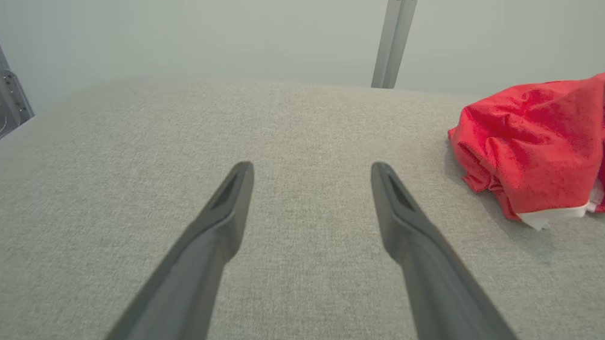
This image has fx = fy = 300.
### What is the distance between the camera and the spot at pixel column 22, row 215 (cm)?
~22.4 cm

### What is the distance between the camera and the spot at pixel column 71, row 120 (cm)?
~34.1 cm

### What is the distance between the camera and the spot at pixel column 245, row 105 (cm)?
~37.9 cm

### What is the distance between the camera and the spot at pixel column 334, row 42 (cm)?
~72.2 cm

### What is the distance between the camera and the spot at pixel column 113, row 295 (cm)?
~18.4 cm

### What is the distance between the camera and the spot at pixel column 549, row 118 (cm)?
~23.4 cm

